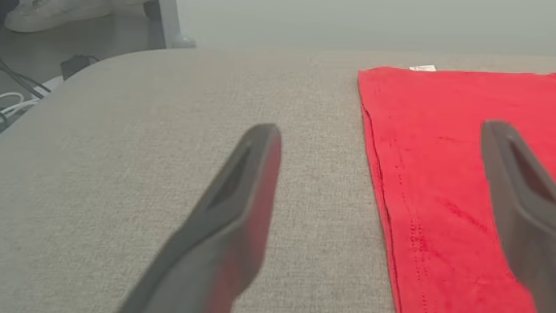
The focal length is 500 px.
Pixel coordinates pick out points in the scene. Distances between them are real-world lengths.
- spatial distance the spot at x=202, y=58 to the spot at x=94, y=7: 138.3 centimetres.
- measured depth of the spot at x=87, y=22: 176.6 centimetres.
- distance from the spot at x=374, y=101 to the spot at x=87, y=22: 156.2 centimetres.
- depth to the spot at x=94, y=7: 176.8 centimetres.
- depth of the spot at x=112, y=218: 34.1 centimetres.
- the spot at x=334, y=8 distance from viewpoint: 83.2 centimetres.
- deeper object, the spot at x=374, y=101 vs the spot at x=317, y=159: The spot at x=374, y=101.
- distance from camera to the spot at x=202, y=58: 54.6 centimetres.
